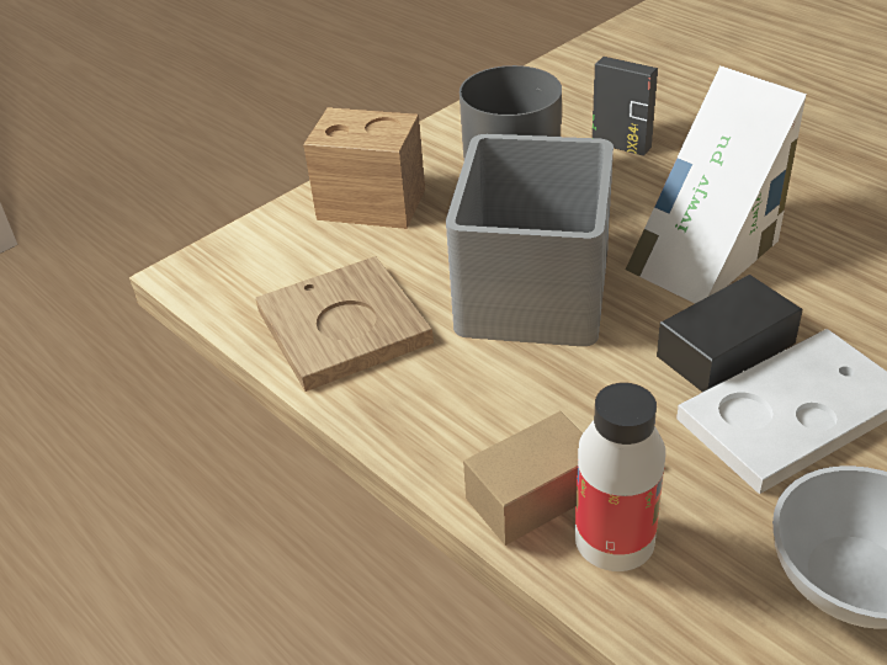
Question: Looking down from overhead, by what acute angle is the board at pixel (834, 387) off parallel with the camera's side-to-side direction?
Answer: 31°

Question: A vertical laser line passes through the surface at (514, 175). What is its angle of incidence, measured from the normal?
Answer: 90°

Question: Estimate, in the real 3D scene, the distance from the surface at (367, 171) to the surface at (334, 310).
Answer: 123 millimeters

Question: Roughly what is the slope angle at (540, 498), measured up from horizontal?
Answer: 90°

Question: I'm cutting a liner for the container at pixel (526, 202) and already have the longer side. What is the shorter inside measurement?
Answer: 88 millimeters

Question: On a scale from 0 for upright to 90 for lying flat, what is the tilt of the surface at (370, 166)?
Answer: 0°

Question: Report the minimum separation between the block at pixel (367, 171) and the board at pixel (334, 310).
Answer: 54 millimeters

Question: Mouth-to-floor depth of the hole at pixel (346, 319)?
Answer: 4 millimeters

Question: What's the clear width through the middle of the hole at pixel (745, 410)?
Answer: 32 millimeters

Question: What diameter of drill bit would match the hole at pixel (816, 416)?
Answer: 24 millimeters

